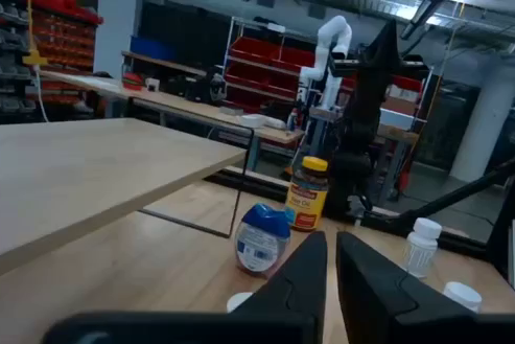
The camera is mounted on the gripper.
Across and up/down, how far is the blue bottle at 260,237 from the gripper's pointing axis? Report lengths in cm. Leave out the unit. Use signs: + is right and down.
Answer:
(-6.7, 15.0)
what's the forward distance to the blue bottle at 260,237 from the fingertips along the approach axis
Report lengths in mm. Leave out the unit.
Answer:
293
